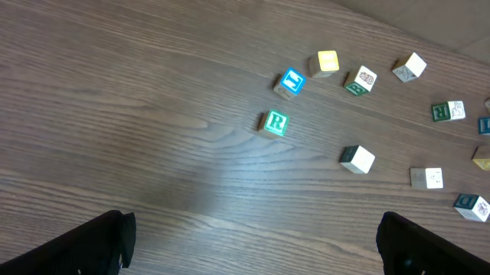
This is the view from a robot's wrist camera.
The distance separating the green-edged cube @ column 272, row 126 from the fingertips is ten inches.
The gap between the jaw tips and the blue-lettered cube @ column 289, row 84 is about eleven inches.
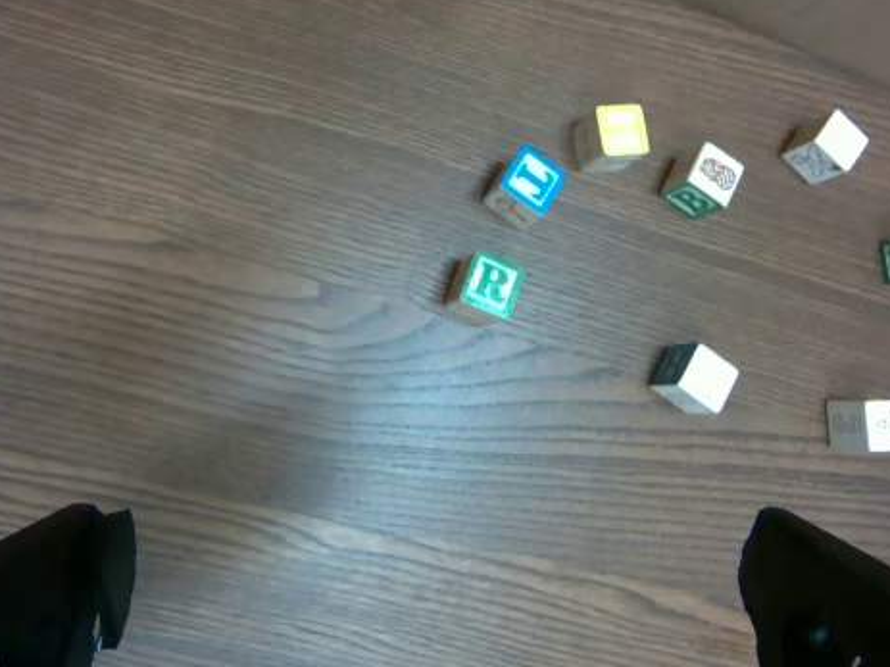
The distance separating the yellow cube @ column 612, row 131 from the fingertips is thirteen inches.
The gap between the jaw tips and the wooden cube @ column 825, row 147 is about seventeen inches.
